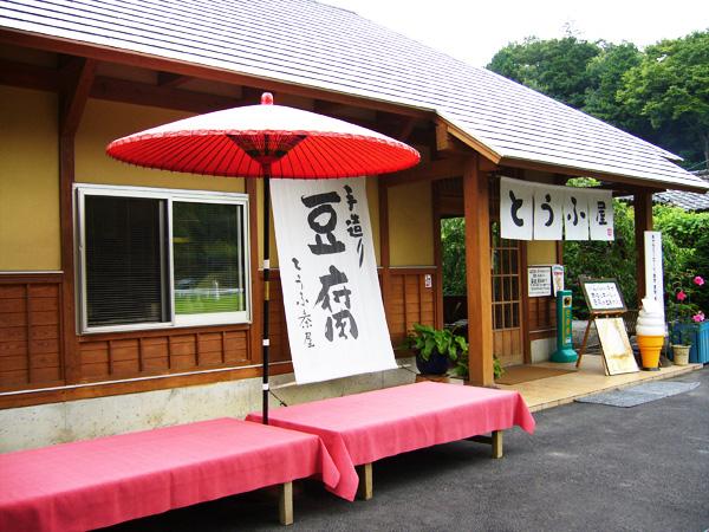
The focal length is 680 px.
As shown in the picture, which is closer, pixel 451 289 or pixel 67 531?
pixel 67 531

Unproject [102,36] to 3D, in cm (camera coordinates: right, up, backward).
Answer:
(-195, 178, -525)

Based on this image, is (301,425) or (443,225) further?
(443,225)

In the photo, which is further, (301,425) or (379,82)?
(379,82)

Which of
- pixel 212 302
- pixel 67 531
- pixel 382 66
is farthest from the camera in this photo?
pixel 382 66

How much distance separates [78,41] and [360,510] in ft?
12.9

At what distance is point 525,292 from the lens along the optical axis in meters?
11.0

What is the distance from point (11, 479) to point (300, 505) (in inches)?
76.3

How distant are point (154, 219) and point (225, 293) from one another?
1.06 m

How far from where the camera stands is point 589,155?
9156 millimetres

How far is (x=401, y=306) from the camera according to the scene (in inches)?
345

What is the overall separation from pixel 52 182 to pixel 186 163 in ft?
4.76

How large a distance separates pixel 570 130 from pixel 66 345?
7672mm

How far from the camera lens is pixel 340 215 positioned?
755cm

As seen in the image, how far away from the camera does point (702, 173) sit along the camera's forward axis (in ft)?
90.0

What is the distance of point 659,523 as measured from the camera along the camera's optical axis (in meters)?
4.30

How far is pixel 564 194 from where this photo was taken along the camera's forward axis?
9219mm

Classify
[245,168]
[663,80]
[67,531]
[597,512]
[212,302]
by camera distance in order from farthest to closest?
[663,80] → [212,302] → [245,168] → [597,512] → [67,531]

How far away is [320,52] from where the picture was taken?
7.73m

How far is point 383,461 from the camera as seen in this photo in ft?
19.5

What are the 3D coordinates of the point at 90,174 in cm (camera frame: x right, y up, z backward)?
(-237, 82, -610)

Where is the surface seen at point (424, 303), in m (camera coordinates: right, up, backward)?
(0.94, -0.50, -9.07)

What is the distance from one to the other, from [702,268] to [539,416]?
897cm
